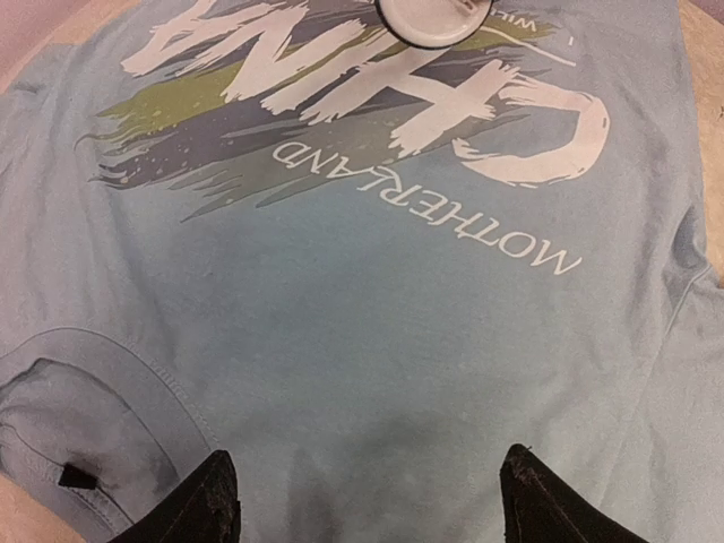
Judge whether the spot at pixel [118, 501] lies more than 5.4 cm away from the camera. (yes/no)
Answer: yes
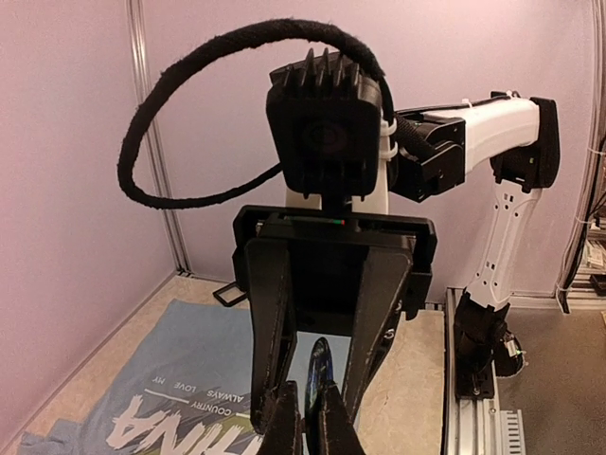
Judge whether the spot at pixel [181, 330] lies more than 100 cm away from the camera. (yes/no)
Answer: no
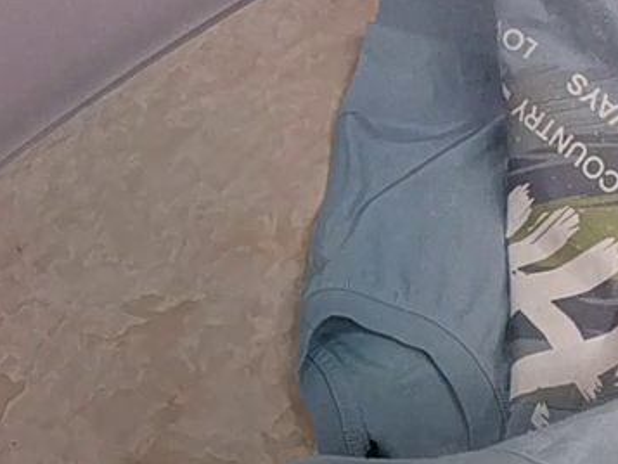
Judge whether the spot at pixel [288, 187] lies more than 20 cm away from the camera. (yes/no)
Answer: yes
